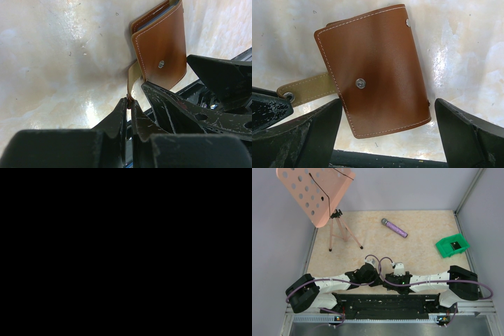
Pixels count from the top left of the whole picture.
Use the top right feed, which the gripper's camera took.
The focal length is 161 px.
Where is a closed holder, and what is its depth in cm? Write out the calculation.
Location: (374, 69)
Opposite edges: (334, 21), (363, 138)
Size in pixels = √((363 − 334)² + (138 − 21)²) = 121 px
Actual size ≈ 10.4 cm
Depth = focal length × actual size ÷ size in pixels = 161 × 10.4 ÷ 121 = 13.8 cm
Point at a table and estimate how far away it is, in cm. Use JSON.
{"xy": [476, 45], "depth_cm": 14.6}
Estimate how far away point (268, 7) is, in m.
0.14
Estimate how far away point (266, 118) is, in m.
0.11
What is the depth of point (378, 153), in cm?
16.8
